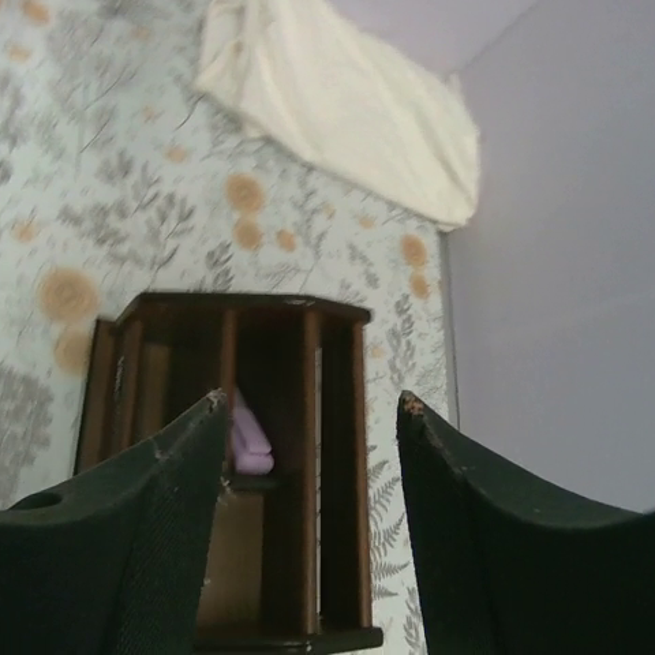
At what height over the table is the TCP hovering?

25.4 cm.

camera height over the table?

37.8 cm.

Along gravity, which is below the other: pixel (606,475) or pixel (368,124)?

Pixel (368,124).

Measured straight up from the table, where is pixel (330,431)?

11.0 cm.

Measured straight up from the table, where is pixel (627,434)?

15.1 cm.

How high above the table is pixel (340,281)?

0.0 cm.

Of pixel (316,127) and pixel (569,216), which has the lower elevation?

Pixel (316,127).

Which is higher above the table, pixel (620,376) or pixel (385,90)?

Pixel (620,376).

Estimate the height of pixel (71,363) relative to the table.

0.0 cm.

